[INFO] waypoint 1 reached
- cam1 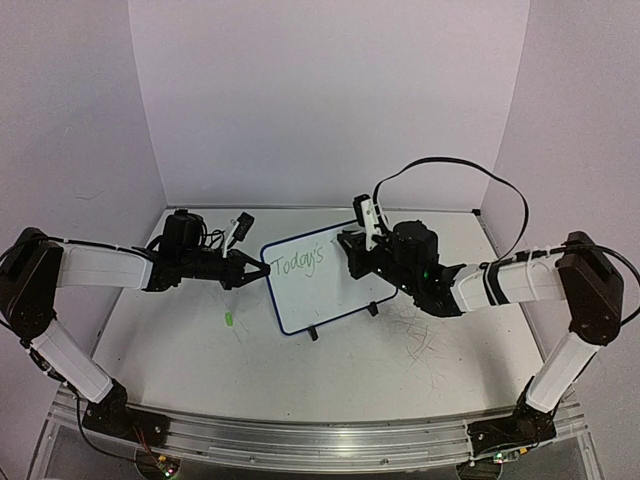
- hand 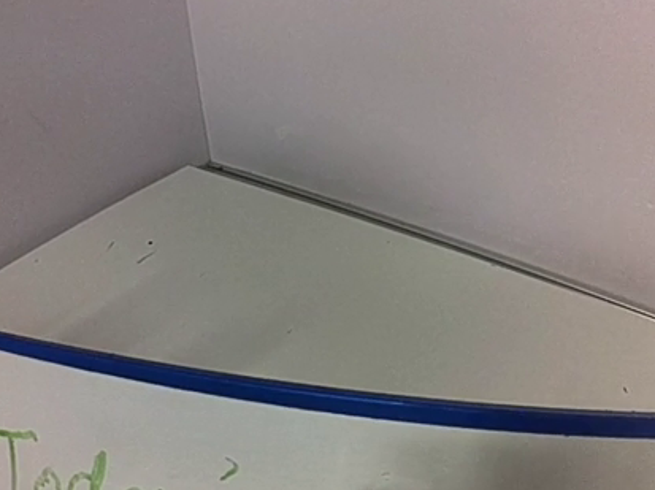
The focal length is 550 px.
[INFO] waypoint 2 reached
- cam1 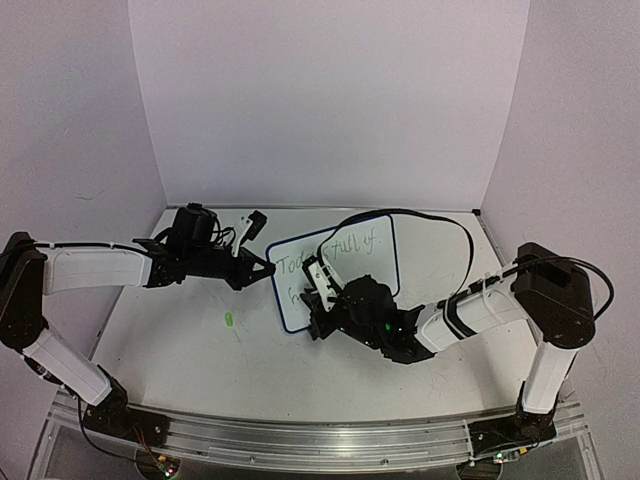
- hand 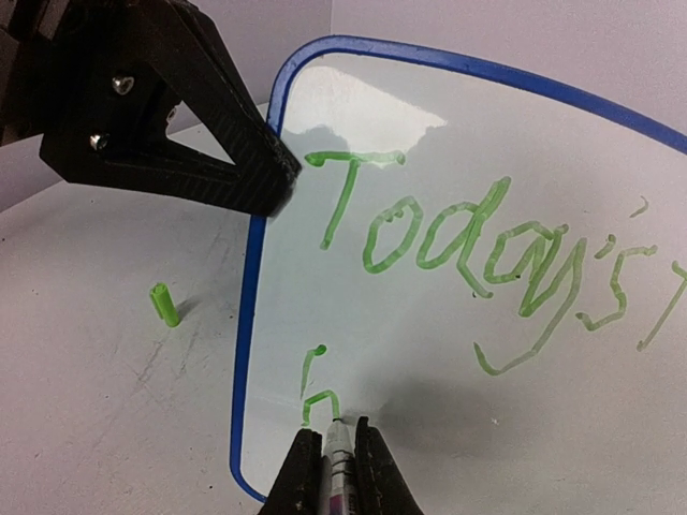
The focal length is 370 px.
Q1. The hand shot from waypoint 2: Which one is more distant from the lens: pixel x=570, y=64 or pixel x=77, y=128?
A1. pixel x=570, y=64

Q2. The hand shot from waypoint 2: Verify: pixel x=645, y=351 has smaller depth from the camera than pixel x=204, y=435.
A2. yes

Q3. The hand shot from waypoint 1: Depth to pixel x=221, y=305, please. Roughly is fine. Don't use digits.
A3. five hundred four millimetres

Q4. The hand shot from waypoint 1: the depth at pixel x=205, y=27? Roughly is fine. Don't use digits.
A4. seven hundred nineteen millimetres

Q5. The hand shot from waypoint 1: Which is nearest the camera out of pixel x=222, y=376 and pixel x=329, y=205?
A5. pixel x=222, y=376

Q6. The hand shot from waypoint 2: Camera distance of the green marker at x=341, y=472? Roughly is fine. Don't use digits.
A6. seventy-four millimetres

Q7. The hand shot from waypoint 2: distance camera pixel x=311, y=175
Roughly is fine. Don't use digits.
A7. one hundred seven millimetres

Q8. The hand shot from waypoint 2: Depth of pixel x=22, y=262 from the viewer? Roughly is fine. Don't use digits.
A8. three hundred ten millimetres

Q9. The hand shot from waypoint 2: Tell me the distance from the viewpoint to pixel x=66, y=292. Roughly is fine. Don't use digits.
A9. two hundred eighty-eight millimetres

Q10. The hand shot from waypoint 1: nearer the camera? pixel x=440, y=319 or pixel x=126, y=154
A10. pixel x=440, y=319

